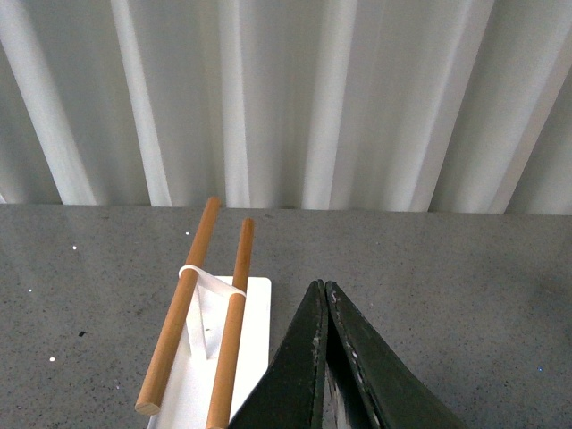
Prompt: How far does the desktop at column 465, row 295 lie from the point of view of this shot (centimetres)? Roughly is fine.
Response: 50 cm.

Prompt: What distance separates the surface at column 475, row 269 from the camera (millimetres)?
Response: Its depth is about 547 mm.

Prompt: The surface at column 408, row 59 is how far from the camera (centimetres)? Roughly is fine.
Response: Its depth is about 54 cm.

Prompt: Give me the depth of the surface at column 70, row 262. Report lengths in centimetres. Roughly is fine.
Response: Roughly 51 cm.

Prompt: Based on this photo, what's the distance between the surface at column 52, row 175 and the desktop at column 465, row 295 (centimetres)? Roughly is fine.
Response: Best guess: 70 cm.

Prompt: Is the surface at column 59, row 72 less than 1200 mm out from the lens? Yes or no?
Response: Yes

